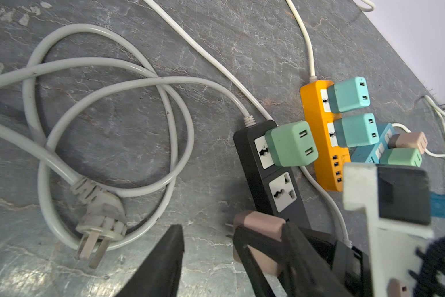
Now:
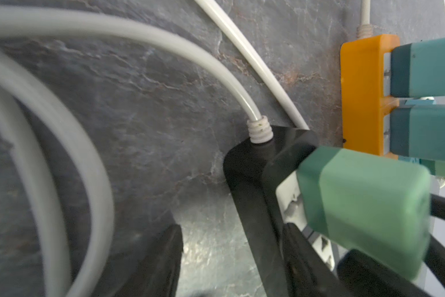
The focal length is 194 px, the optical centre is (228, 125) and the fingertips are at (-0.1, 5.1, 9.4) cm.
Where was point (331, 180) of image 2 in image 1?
[274, 133]
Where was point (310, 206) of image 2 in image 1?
[271, 150]
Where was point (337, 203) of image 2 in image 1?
[277, 141]
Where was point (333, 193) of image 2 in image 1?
[276, 138]
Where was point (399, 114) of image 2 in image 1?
[337, 122]
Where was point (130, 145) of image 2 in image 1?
[197, 121]
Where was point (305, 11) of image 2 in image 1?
[273, 72]
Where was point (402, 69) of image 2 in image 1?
[333, 97]
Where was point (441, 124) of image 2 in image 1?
[355, 124]
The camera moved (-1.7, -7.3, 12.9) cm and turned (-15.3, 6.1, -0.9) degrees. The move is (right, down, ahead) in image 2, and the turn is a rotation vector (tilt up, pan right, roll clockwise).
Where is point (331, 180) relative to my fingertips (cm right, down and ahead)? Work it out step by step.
In image 1: (274, 133)
Lens distortion: small
Corrected for the turn = (274, 133) rotated by (15.3, -6.1, 0.9) degrees = (254, 81)
Shift in y = 81 − 180 = -99 px
Pixels from centre = 81 − 125 = -44 px
Depth = (focal length × move down − pixels from centre × move ahead) ÷ shift = (194 × (-7.3) − (-44) × 12.9) ÷ (-99) = (-1416.2 − (-567.6)) ÷ (-99) = -848.6 ÷ (-99) = 8.6 cm
Right of the camera ≈ 4.5 cm
Down from the camera ≈ 2.3 cm
From the fingertips = (right, down, depth) − fingertips = (4.5, 2.3, 8.6) − (-0.1, 5.1, 9.4) = (4.6, -2.8, -0.8) cm
Between the fingers? no
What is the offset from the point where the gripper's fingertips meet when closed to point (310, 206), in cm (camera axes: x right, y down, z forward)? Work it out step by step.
In image 1: (271, 150)
Lens distortion: small
Corrected for the turn = (271, 150) rotated by (15.3, -6.1, 0.9) degrees = (250, 98)
Shift in y = 98 − 206 = -108 px
Pixels from centre = 98 − 125 = -27 px
Depth = (focal length × move down − pixels from centre × move ahead) ÷ shift = (194 × (-7.3) − (-27) × 12.9) ÷ (-108) = (-1416.2 − (-348.3)) ÷ (-108) = -1067.9 ÷ (-108) = 9.9 cm
Right of the camera ≈ 4.2 cm
Down from the camera ≈ 3.9 cm
From the fingertips = (right, down, depth) − fingertips = (4.2, 3.9, 9.9) − (-0.1, 5.1, 9.4) = (4.3, -1.2, 0.5) cm
Between the fingers? maybe
